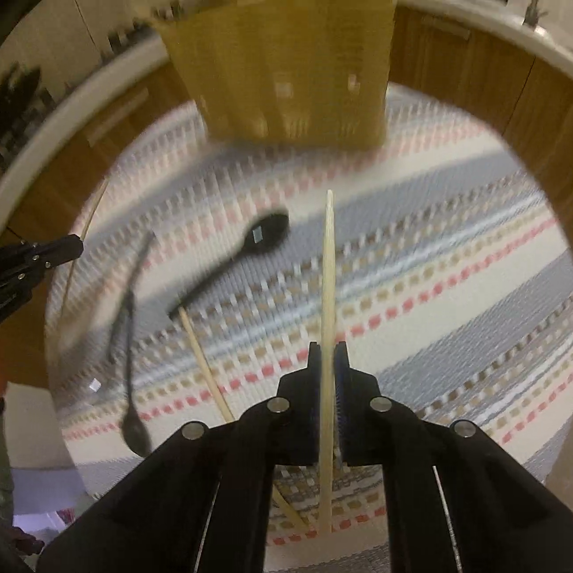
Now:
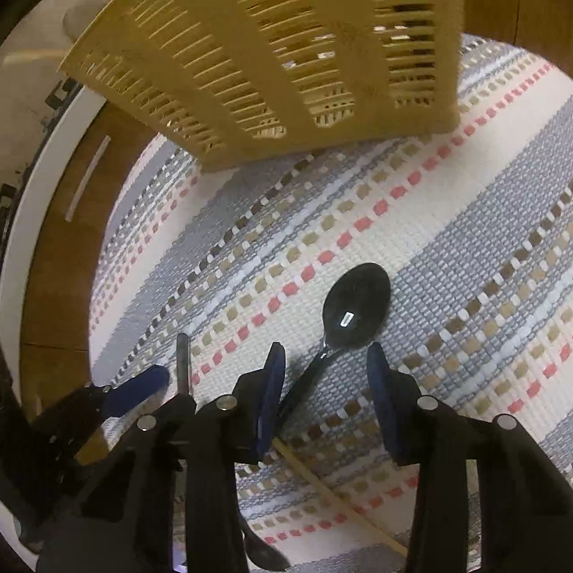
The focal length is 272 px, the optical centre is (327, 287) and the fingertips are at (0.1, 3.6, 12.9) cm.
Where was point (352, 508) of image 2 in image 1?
[216, 386]
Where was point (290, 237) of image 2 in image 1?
[244, 187]
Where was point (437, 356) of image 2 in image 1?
[305, 275]
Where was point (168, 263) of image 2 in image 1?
[160, 187]
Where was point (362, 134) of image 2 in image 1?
[310, 140]
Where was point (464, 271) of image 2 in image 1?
[341, 232]
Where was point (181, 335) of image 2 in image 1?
[149, 233]
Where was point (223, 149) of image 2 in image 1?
[226, 127]
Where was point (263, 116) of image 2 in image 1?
[254, 111]
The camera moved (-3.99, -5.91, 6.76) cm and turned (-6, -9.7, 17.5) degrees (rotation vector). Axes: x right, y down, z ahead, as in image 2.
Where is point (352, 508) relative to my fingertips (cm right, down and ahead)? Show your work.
Match in image 1: (216, 386)
Lens distortion: too large to triangulate
Depth by eye ≈ 11.6 cm
Right of the camera ≈ 1.4 cm
Down from the camera ≈ 12.6 cm
From the fingertips = (right, down, depth) − fingertips = (1.4, 12.6, 11.6) − (0.1, 3.6, 12.9) = (1.3, 9.0, -1.3) cm
Would the fingertips close on that exact spot? no
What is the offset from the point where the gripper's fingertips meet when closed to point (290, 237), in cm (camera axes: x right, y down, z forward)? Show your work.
Match in image 1: (244, 187)
Lens distortion: too large to triangulate
Depth by eye ≈ 14.7 cm
Right of the camera = (x − centre x) × depth / focal length = (290 − 327) × 14.7 / 272 = -2.0 cm
Down from the camera = (y − centre y) × depth / focal length = (237 − 287) × 14.7 / 272 = -2.7 cm
From the fingertips = (right, down, depth) − fingertips = (-2.0, -2.7, 14.7) − (0.1, 3.6, 12.9) = (-2.1, -6.3, 1.8) cm
Would the fingertips close on that exact spot? no
